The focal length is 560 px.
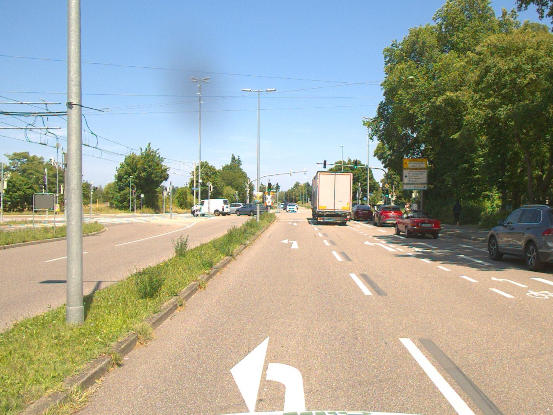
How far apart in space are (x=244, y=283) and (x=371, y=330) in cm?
441

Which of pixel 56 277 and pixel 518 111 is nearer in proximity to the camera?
pixel 56 277

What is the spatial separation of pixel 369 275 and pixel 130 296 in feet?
18.7

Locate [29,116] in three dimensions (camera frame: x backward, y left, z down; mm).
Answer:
(-29250, 12705, -4461)

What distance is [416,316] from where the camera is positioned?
781 centimetres

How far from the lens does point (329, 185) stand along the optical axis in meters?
40.0

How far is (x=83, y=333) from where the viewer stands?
593 centimetres

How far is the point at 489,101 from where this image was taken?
95.7 feet

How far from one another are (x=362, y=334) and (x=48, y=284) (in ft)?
22.7

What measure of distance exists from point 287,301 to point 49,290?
4.36 metres

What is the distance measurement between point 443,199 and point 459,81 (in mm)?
14793

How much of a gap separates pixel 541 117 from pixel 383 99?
2061 centimetres

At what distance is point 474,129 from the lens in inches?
1175

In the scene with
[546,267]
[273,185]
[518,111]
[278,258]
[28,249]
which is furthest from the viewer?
[273,185]

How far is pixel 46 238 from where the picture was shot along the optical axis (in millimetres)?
23783

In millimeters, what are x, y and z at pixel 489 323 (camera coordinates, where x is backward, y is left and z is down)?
(-7338, -2835, 1472)

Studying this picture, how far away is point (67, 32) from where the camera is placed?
6.26m

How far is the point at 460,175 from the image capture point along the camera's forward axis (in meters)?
42.2

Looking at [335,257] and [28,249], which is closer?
[335,257]

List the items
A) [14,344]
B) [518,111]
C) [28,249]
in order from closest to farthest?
[14,344] → [28,249] → [518,111]

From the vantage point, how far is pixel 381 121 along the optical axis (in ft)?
161

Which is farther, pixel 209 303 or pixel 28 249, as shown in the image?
pixel 28 249

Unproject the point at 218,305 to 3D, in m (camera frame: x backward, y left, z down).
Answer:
(-8.51, 0.87, 1.41)
